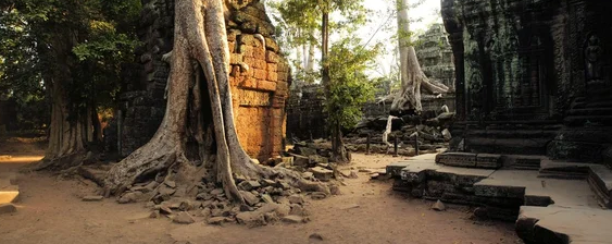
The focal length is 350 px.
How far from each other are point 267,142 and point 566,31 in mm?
5934

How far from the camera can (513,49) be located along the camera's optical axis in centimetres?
561

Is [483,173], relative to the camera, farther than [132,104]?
No

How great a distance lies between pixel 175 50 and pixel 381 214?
459cm

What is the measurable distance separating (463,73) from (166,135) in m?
5.50

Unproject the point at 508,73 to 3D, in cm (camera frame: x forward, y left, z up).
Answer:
(565, -321, 77)

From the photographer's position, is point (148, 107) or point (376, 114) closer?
point (148, 107)

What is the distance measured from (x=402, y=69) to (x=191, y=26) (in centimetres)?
1248

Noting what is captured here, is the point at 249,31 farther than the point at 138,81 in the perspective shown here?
No

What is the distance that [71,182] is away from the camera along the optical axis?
725cm

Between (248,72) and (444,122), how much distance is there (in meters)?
9.10

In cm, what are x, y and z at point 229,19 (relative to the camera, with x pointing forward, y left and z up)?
(767, 166, 224)

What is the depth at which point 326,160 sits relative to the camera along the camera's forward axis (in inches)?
368

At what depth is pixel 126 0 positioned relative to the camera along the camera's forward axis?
9984 mm

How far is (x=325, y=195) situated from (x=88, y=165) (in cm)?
662

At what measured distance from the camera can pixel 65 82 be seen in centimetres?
952

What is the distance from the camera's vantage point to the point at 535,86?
17.8ft

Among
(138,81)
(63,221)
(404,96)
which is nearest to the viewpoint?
(63,221)

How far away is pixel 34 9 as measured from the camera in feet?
25.8

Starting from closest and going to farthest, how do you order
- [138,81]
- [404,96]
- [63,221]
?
[63,221]
[138,81]
[404,96]

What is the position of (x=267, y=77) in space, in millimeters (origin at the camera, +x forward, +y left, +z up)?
(8313, 900, 1039)

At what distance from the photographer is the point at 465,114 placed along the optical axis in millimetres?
6327

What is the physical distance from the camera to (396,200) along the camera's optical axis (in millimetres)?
5295
